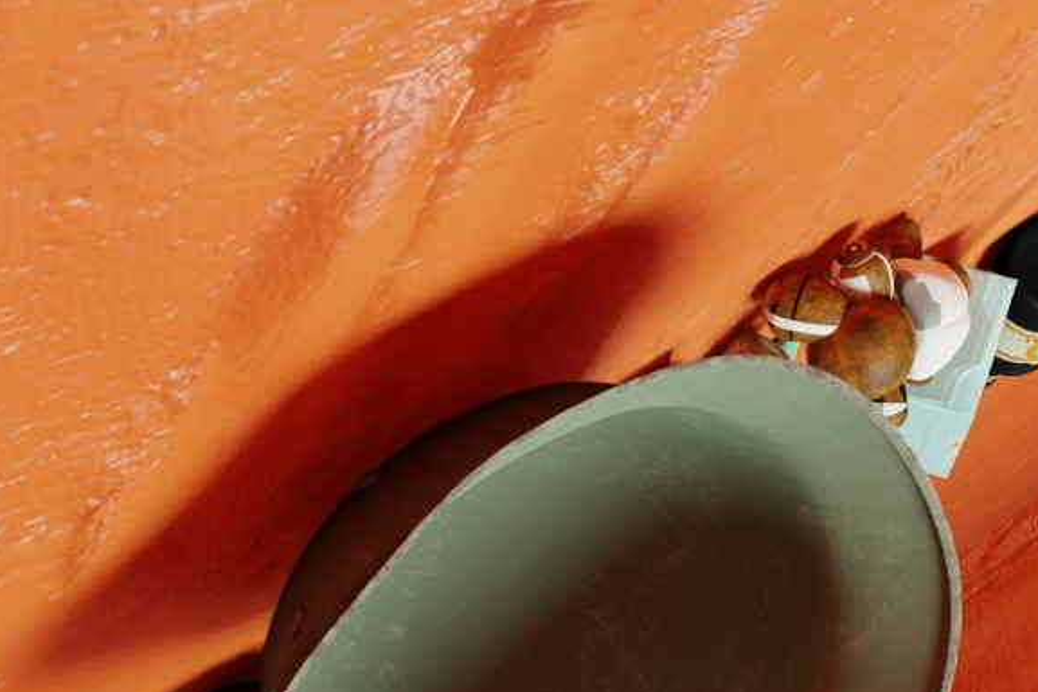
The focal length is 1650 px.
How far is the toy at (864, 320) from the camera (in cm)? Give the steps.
Edge pixels: (913, 220), (792, 360)
Actual size ≈ 8.1 cm
Size in the image = √((913 - 792)² + (360 - 220)²) = 185 px
Distance = focal length × actual size / size in the image = 1650 × 8.1 / 185 = 72.2 cm
